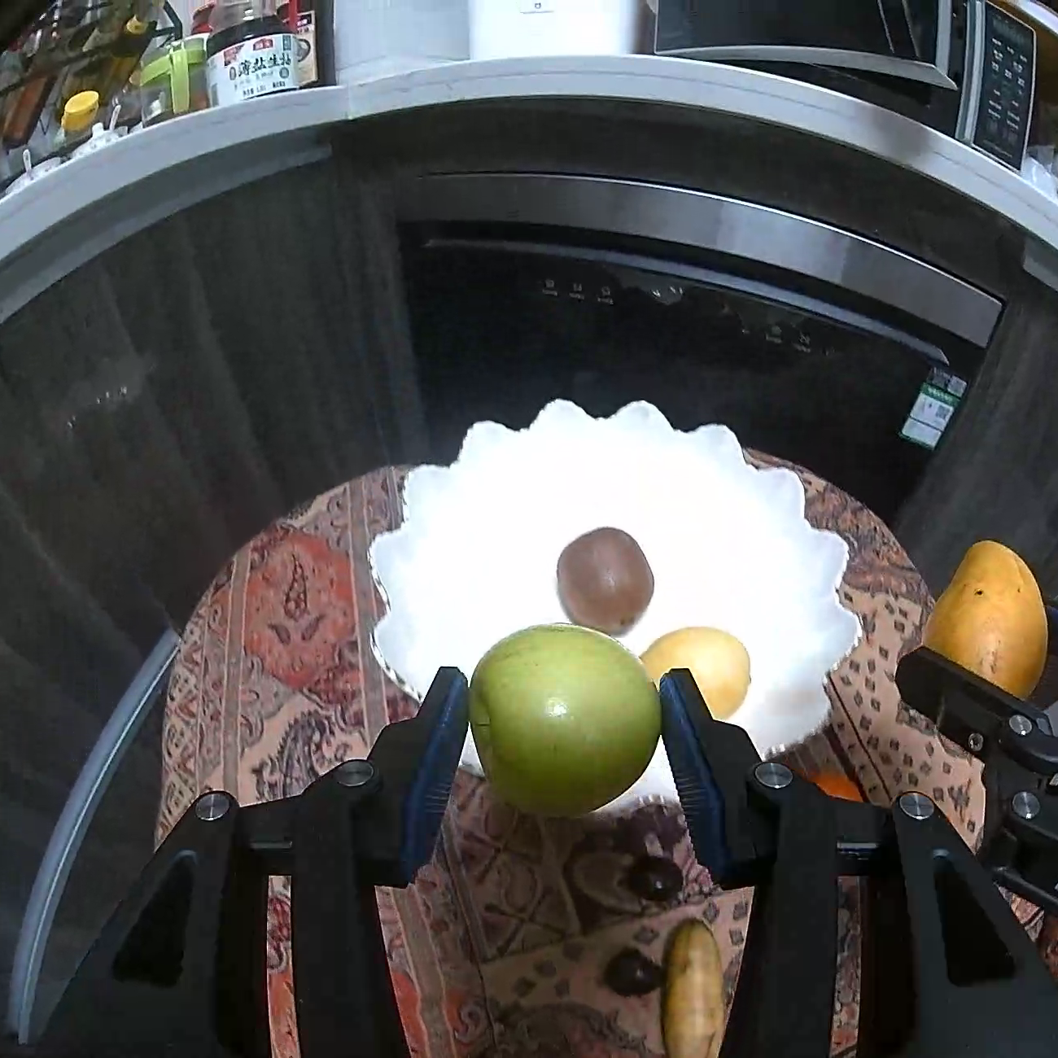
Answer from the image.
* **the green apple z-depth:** 10.0 cm.
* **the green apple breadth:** 4.2 cm.
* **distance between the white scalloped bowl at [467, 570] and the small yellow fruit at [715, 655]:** 16.2 cm.
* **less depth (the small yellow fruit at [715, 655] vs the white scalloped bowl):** The small yellow fruit.
